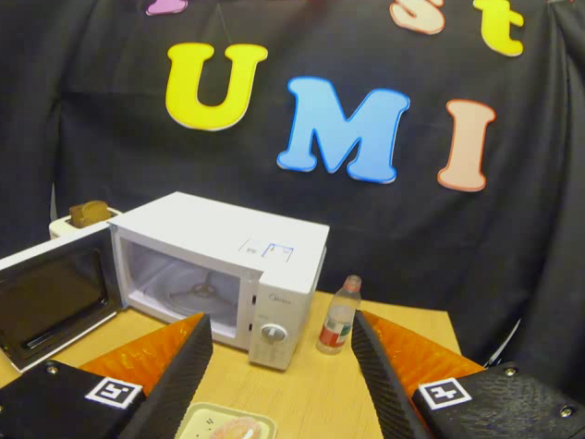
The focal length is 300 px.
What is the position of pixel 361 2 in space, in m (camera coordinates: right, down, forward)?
(0.214, -0.715, 0.628)

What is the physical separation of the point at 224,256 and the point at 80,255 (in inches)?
10.46

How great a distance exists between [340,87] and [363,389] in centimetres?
80.9

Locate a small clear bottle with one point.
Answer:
[338, 315]

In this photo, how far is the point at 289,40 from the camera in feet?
2.26

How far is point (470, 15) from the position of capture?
0.59 metres

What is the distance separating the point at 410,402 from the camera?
7.3 centimetres

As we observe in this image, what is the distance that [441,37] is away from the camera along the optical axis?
24.95 inches

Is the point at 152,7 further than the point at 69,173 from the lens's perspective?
No

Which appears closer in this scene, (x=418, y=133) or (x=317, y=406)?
(x=317, y=406)

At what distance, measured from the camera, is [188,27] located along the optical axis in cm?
69.4

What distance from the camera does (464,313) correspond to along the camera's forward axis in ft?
2.73

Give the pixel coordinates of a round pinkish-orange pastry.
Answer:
[234,436]

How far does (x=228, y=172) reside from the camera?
32.21 inches

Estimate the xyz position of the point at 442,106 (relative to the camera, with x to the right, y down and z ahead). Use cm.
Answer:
(42.3, -34.6, 69.4)

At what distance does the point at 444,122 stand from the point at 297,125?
41.9 centimetres

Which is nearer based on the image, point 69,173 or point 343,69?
point 343,69

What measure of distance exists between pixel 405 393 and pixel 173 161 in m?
0.88

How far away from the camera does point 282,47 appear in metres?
0.70
